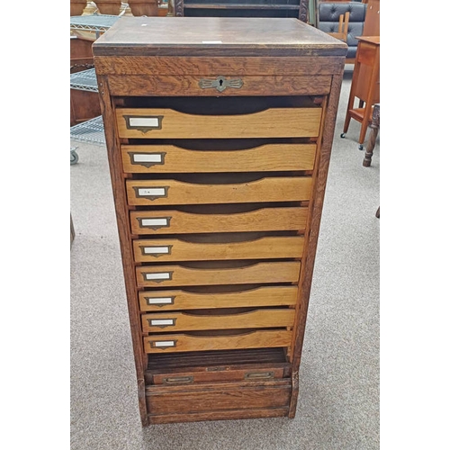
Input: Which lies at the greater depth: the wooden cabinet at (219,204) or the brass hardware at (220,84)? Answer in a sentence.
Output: Between the wooden cabinet at (219,204) and the brass hardware at (220,84), the greater distance from the camera belongs to the wooden cabinet.
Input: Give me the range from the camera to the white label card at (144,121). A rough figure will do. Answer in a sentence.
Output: The camera sees the white label card at (144,121) at a depth of 1.4m.
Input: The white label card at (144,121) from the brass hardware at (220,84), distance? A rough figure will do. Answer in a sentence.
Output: distance from the white label card at (144,121) to the brass hardware at (220,84) is roughly 0.2m
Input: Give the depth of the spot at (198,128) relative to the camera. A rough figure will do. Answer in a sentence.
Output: Looking through the camera, the spot at (198,128) is about 1.4m away.
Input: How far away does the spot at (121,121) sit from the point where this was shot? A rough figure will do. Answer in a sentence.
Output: From the viewpoint of this photo, the spot at (121,121) is 1.4m away.
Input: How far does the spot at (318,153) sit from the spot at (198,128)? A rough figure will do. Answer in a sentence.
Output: In the real scene, the spot at (198,128) and the spot at (318,153) are separated by 0.3m, point to point.
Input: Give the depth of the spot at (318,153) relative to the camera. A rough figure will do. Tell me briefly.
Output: The spot at (318,153) sits 1.5m from the camera.
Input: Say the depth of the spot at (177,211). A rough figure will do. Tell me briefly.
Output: The scene depth at the spot at (177,211) is 1.5m.
